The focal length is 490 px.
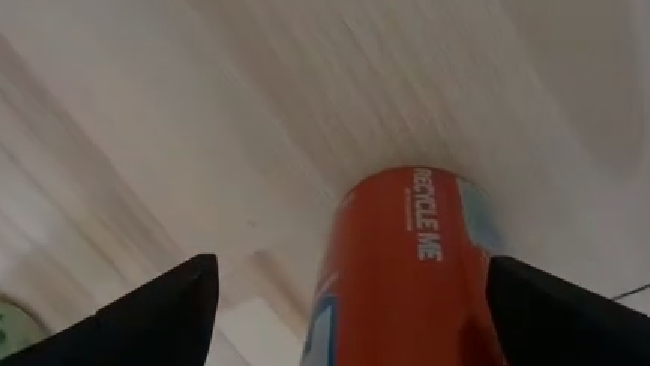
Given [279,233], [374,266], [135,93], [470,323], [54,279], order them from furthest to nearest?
[54,279]
[279,233]
[135,93]
[374,266]
[470,323]

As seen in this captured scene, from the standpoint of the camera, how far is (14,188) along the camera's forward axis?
27.3 centimetres

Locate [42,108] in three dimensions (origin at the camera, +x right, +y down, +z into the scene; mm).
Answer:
(-145, -38, 246)

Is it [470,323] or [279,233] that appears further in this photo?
[279,233]

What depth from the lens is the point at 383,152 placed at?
0.603 feet

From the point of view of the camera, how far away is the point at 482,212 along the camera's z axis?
0.167 m

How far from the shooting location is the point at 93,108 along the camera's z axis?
9.54 inches

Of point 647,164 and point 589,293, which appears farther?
point 647,164

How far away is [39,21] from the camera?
22.5 centimetres

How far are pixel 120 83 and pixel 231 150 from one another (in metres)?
0.062

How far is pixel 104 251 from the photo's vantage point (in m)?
0.285

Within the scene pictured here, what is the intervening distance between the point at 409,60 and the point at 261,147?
0.318ft

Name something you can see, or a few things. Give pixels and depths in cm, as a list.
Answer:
- red can [409,326]: 11.1 cm

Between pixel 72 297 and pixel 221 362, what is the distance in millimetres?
105

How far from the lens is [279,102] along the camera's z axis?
181 mm

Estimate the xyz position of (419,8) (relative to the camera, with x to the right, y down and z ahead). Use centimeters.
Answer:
(3.1, -5.7, 15.9)

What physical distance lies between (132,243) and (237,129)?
10.2cm

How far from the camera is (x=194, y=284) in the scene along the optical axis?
0.087 m
